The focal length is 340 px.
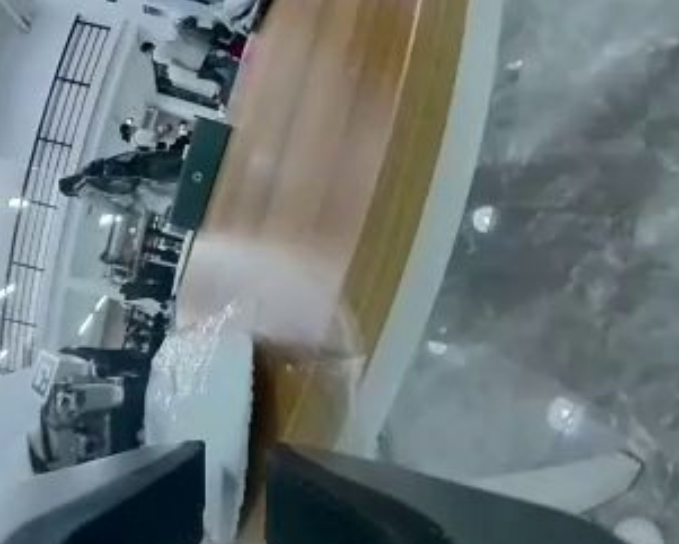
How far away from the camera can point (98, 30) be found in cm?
432.2

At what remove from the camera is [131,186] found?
2112 millimetres

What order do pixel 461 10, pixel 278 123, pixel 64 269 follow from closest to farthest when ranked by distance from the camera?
1. pixel 461 10
2. pixel 278 123
3. pixel 64 269

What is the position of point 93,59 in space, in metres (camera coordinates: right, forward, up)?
(-4.098, 4.429, 3.921)

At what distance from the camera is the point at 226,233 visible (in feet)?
1.260

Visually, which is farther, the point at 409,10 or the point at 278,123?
the point at 278,123

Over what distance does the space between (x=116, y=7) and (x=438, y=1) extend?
22.994 feet

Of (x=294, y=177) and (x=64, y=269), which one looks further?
(x=64, y=269)

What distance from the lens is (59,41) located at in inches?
157.33

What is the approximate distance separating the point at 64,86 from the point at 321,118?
276.08 inches

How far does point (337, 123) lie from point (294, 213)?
5.6cm

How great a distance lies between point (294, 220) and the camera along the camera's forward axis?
0.633 ft

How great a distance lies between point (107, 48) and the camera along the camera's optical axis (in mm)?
4487

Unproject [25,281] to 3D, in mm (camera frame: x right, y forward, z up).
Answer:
(-5842, 4669, -155)

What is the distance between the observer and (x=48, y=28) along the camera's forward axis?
3.807m

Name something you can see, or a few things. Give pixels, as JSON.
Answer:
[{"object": "bag", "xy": [213, 375]}]

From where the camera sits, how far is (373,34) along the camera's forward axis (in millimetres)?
154

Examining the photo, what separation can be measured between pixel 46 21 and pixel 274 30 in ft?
23.455
